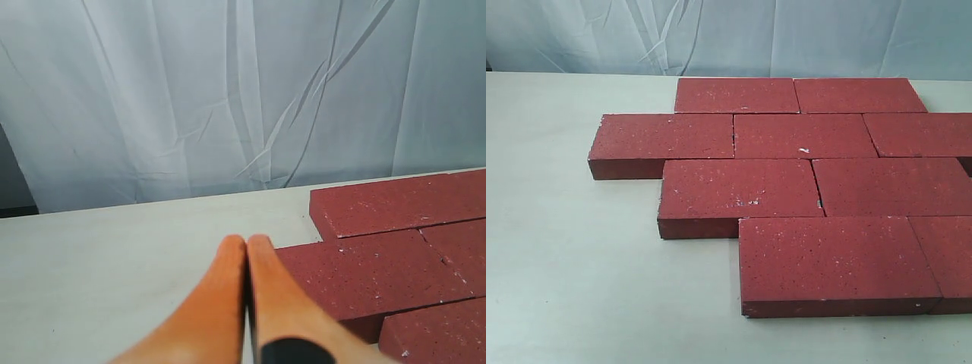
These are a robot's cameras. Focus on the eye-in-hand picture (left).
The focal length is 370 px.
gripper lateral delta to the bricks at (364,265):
15 centimetres right.
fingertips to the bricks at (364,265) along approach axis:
29 centimetres.
